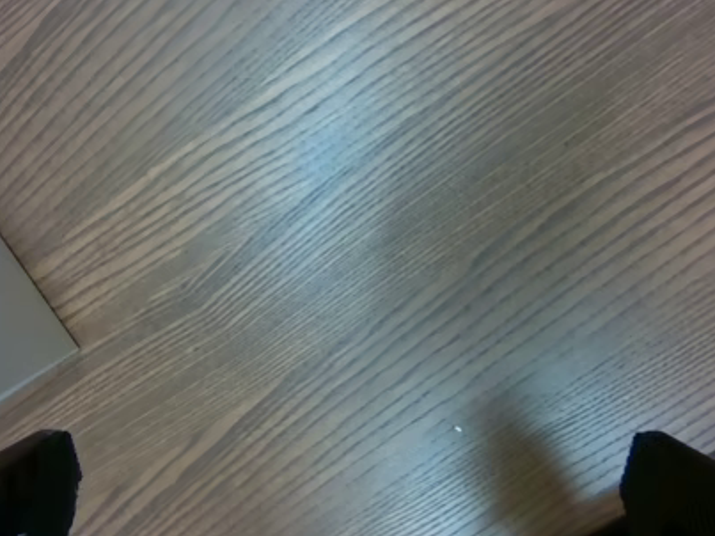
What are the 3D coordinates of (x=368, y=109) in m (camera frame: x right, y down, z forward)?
(0.006, -0.098, 0.353)

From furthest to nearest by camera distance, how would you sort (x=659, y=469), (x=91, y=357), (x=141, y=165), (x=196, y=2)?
(x=91, y=357), (x=141, y=165), (x=196, y=2), (x=659, y=469)

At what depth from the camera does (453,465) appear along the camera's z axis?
0.393 metres

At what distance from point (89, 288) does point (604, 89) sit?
35.4 cm

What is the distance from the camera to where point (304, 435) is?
397 millimetres

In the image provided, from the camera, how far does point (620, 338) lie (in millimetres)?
368

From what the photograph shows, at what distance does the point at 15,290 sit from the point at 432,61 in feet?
0.995

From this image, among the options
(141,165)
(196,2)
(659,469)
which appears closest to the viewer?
(659,469)

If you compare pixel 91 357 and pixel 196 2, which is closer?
pixel 196 2

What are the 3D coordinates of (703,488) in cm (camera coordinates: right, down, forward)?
(4.5, 2.9, 7.6)

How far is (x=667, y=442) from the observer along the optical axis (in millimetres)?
86

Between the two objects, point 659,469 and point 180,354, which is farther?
point 180,354

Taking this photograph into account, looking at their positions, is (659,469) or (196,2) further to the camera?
(196,2)

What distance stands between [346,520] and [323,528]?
1.8 cm

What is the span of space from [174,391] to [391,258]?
0.177m

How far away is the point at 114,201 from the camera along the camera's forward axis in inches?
14.82

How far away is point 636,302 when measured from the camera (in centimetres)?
36.3

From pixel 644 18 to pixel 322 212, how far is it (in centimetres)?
22.0

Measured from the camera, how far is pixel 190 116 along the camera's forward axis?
362 millimetres

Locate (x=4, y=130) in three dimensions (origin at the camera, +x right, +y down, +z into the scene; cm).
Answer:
(-23.6, -9.2, 37.3)

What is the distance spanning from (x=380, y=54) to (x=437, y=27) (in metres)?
0.037

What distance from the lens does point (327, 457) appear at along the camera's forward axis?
399 millimetres

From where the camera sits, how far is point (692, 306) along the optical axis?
36.0cm
